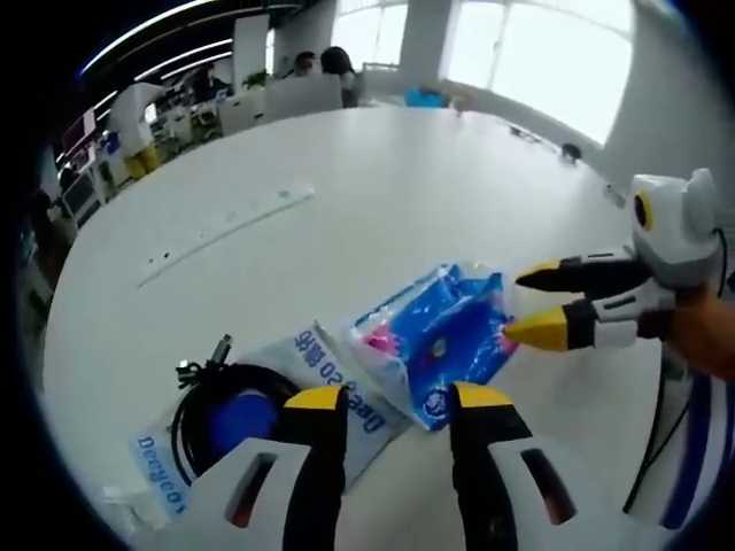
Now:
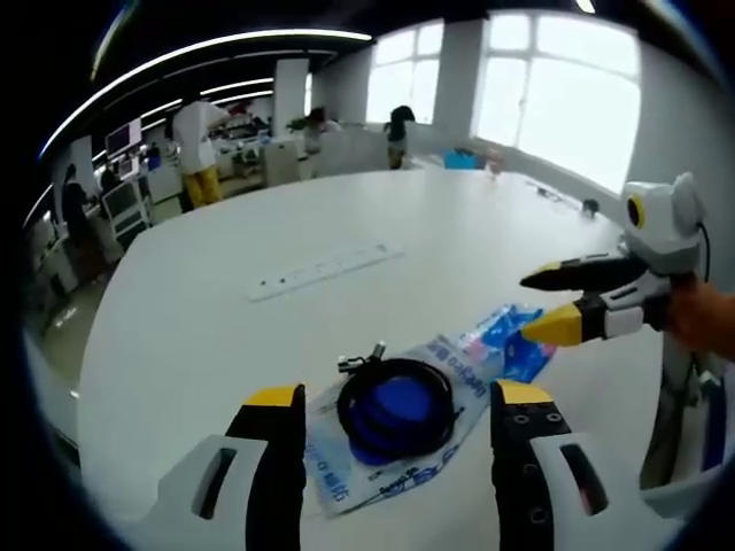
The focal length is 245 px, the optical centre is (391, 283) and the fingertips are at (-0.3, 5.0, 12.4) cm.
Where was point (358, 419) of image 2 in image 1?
[189, 444]
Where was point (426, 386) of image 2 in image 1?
[275, 404]
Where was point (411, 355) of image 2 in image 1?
[268, 356]
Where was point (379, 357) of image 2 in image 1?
[221, 361]
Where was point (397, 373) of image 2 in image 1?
[250, 384]
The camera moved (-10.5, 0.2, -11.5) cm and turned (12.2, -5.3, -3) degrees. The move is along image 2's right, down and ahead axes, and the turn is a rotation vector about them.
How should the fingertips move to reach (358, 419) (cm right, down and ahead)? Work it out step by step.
Same point in image 1: (189, 444)
Lens distortion: too large to triangulate
Depth ~ 19.9 cm
Right of the camera ~ -3.0 cm
Down from the camera ~ 12.6 cm
Offset = (right, down, depth) - fingertips = (-3.0, 12.6, 19.9) - (-0.3, 5.0, 12.4) = (-2.7, 7.6, 7.5) cm
Between the fingers? no
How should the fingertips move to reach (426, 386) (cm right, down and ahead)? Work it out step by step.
Same point in image 1: (275, 404)
Lens distortion: too large to triangulate
Depth ~ 23.8 cm
Right of the camera ~ 3.7 cm
Down from the camera ~ 10.8 cm
Offset = (right, down, depth) - fingertips = (3.7, 10.8, 23.8) - (-0.3, 5.0, 12.4) = (4.0, 5.8, 11.4) cm
Between the fingers? no
